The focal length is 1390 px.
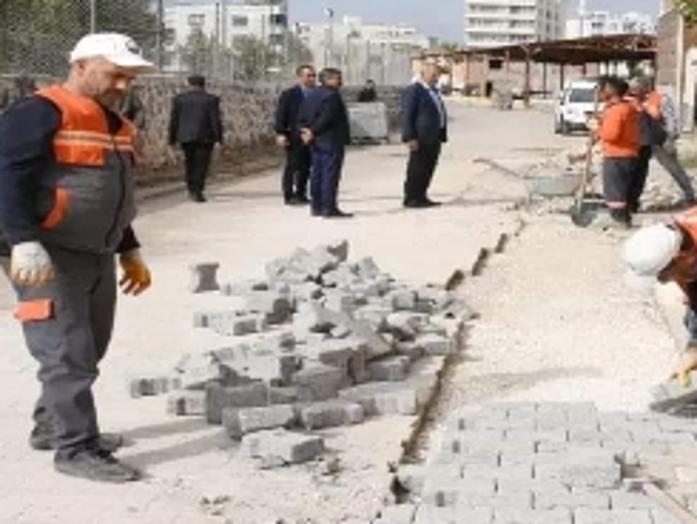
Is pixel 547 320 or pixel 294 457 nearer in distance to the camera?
pixel 294 457

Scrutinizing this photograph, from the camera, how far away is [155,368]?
751cm

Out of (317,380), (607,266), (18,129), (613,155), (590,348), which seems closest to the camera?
(18,129)

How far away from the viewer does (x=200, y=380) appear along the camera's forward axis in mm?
6578

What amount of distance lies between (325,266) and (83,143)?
14.2ft

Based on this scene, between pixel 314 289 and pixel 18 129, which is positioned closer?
pixel 18 129

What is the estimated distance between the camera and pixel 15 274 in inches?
208

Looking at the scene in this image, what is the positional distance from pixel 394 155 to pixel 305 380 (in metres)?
21.9

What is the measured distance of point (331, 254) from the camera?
33.2 ft

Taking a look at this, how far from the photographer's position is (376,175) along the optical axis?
72.6ft

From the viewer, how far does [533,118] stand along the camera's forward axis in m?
54.4

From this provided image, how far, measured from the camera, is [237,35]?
93.9 feet

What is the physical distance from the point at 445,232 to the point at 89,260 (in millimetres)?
8494

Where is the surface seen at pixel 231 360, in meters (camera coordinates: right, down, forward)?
(-0.56, 0.47, 6.89)

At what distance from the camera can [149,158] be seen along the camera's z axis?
21064 millimetres

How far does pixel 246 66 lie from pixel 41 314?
24030mm

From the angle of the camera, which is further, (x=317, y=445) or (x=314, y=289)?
(x=314, y=289)

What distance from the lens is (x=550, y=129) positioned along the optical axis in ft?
142

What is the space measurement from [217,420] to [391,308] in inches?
92.3

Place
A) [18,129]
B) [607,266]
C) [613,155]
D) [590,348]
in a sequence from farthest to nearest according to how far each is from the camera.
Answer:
1. [613,155]
2. [607,266]
3. [590,348]
4. [18,129]

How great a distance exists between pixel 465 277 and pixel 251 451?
17.4 feet

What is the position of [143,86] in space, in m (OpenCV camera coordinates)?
(-3.02, -2.62, 21.19)

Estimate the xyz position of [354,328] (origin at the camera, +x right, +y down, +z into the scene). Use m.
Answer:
(0.04, 0.35, 7.46)
